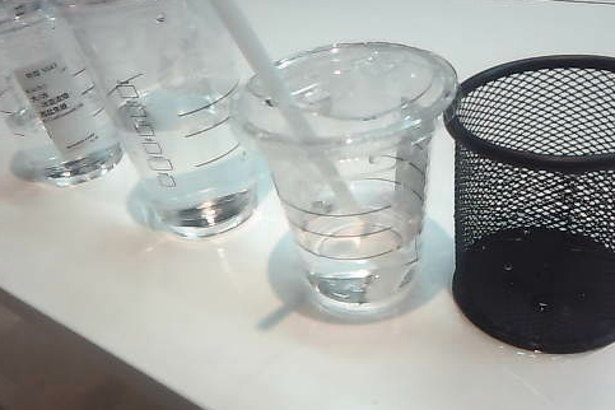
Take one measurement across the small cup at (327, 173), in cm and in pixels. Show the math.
Real size ~ 10.9 cm
Edges: (305, 270), (358, 44)
Apparent size = sqrt((358 - 305)**2 + (270 - 44)**2) = 232 px
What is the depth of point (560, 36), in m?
0.519
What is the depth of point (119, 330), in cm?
30.3
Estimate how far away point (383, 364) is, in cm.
26.0
